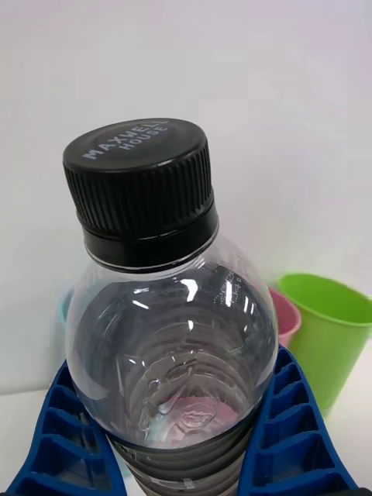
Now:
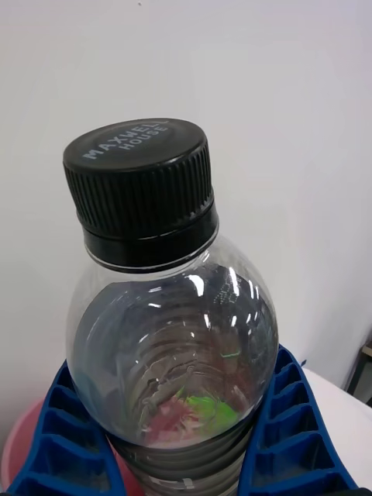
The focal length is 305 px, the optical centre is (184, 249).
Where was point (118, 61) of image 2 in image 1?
[266, 74]
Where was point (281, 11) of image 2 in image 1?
out of view
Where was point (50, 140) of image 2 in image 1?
[223, 125]
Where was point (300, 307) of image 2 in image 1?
out of view
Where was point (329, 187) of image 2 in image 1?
out of view
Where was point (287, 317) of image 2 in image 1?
out of view
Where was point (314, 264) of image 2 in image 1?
out of view
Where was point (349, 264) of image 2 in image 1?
out of view
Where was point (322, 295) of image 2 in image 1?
out of view
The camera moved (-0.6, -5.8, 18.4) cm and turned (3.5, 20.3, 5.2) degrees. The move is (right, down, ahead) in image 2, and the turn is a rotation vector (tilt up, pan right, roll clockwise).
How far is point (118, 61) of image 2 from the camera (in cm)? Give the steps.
Match in image 1: (266, 74)
Lens distortion: small
With the camera's turn undone = (266, 74) rotated by (-3.5, -20.3, -5.2) degrees = (141, 100)
Disparity in y = 100 - 61 = 39 px
Pixels from centre = 100 - 249 = -149 px
Depth = (focal length * move down - pixels from centre * move ahead) / disparity = (305 * (-5.8) - (-149) * 18.4) / 39 = (-1769 - (-2741.6)) / 39 = 972.6 / 39 = 24.9 cm
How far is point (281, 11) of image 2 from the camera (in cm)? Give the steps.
Match in image 1: out of view, so can't triangulate
Depth by eye ~ 35.0 cm
